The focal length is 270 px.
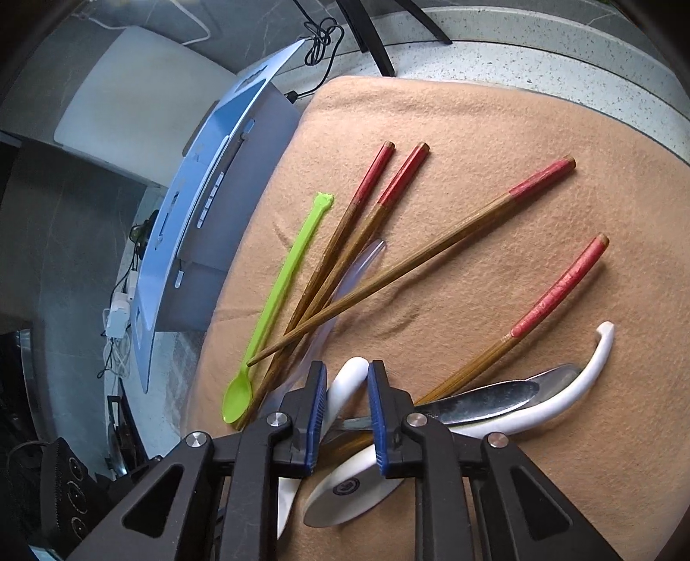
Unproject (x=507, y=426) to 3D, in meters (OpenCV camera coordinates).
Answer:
(0.061, 0.048, 0.080)

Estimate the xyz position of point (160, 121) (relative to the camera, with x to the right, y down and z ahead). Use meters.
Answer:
(-0.358, -0.343, 0.330)

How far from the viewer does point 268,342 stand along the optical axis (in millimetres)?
170

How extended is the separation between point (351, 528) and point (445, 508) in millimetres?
115

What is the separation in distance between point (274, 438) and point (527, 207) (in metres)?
0.140

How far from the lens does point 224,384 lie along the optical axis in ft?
0.614

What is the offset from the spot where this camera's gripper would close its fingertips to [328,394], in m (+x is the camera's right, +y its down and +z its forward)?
(-0.009, 0.005, -0.016)

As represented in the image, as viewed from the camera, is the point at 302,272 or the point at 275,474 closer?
the point at 275,474

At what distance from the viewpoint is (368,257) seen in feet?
0.461

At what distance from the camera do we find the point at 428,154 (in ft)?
0.433

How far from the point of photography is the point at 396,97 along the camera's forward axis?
0.146 metres

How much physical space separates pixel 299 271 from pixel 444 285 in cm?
9.0

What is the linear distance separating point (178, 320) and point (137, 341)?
10.1cm

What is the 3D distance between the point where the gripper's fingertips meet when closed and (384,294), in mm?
44

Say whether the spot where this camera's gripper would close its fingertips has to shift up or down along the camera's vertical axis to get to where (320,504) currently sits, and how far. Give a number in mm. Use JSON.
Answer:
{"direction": "down", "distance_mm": 59}

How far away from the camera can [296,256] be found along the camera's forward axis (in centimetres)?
16.5

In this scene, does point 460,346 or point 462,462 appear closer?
point 462,462

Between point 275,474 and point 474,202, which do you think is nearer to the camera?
point 275,474

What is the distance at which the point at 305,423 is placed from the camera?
80 millimetres

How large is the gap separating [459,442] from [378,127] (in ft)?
0.602

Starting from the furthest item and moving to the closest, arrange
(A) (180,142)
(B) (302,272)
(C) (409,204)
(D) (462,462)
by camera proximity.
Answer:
(A) (180,142) → (B) (302,272) → (C) (409,204) → (D) (462,462)

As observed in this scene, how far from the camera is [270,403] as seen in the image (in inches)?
6.14

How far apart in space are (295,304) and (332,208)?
6.5 cm

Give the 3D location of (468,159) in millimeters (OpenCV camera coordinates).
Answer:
(66, -76, 119)

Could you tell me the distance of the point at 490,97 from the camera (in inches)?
4.38

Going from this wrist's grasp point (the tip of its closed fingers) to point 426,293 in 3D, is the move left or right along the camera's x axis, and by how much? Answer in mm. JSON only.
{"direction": "right", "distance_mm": 37}

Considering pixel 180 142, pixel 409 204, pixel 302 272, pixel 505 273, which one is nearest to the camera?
pixel 505 273
